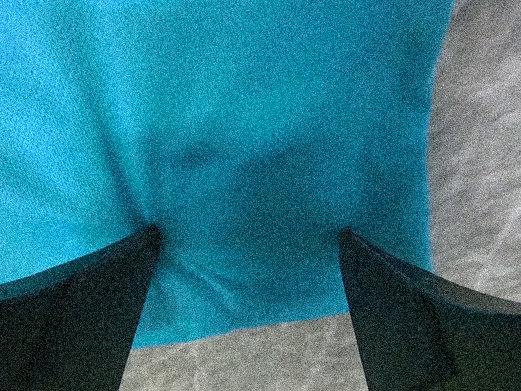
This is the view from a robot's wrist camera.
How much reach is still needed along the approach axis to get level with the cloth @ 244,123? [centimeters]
approx. 2.0 centimeters
